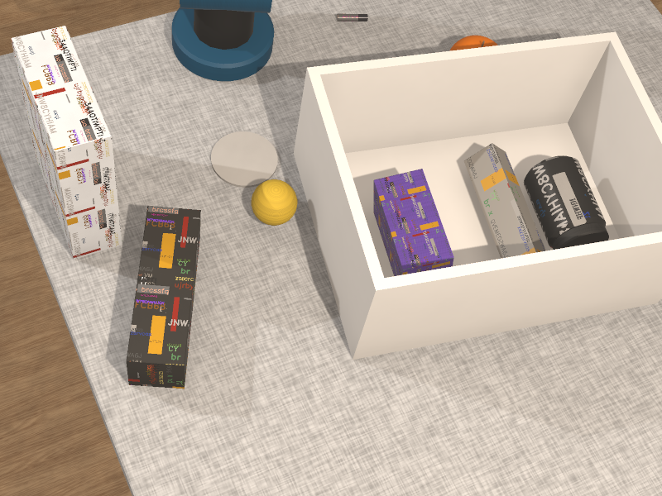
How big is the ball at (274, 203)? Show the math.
Physical span ≈ 5.5 cm
Opposite edges: (274, 179), (274, 225)
Apparent span = 225 − 179 = 46 px
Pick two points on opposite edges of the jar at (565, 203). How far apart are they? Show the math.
Physical span ≈ 7.1 cm
Opposite edges: (537, 215), (591, 193)
Apparent span = √((591 − 537)² + (215 − 193)²) = 58 px
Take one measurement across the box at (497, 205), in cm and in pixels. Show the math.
Physical span ≈ 5.3 cm
Opposite edges: (483, 211), (523, 195)
Apparent span = √((523 − 483)² + (211 − 195)²) = 43 px
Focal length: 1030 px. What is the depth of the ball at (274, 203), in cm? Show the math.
Depth = focal length × physical span ÷ apparent span = 1030 × 5.5 ÷ 46 = 123.2 cm
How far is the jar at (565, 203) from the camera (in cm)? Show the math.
Depth = focal length × physical span ÷ apparent span = 1030 × 7.1 ÷ 58 = 126.1 cm
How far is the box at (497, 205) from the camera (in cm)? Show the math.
Depth = focal length × physical span ÷ apparent span = 1030 × 5.3 ÷ 43 = 127.0 cm
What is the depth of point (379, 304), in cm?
108.7
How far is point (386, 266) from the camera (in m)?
1.267
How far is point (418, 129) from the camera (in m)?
1.343
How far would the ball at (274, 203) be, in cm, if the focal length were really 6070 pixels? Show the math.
Depth = focal length × physical span ÷ apparent span = 6070 × 5.5 ÷ 46 = 725.8 cm
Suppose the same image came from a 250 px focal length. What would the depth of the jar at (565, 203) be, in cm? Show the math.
Depth = focal length × physical span ÷ apparent span = 250 × 7.1 ÷ 58 = 30.6 cm
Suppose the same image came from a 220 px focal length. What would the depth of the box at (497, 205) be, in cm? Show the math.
Depth = focal length × physical span ÷ apparent span = 220 × 5.3 ÷ 43 = 27.1 cm
